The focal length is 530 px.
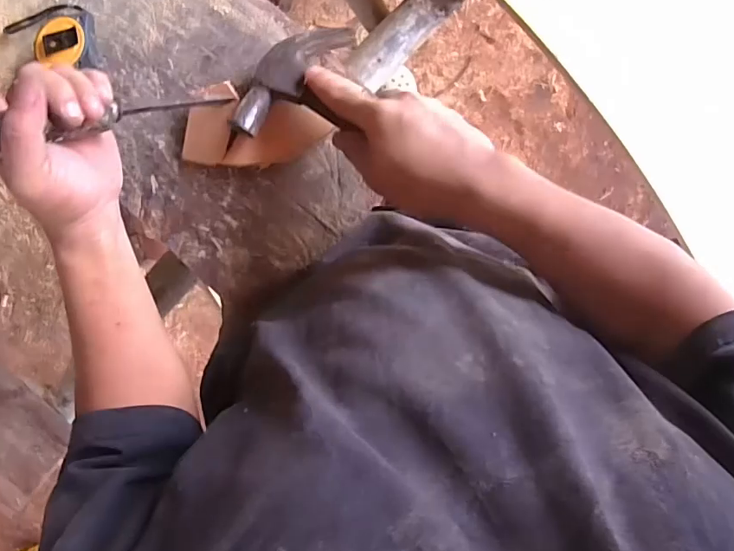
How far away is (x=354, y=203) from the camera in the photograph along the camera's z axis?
0.489 m

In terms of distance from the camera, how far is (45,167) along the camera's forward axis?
0.845ft

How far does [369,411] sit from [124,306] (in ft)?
0.640

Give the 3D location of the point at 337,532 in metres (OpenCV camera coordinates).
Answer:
(-0.009, 0.103, 0.197)

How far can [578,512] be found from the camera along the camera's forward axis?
0.193 metres

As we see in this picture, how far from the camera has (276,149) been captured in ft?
1.495

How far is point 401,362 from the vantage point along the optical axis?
300 mm

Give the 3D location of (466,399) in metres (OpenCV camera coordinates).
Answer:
(0.052, 0.064, 0.267)

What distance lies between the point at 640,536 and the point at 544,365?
0.120 meters

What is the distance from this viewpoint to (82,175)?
292mm

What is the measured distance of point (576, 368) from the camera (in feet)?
0.931

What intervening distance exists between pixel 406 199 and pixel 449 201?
31 millimetres

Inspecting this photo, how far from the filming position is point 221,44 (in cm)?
43.7

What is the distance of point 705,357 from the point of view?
11.12 inches

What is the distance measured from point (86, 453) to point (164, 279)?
0.241 m

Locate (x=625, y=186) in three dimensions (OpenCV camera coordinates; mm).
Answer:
(781, -250, 1441)
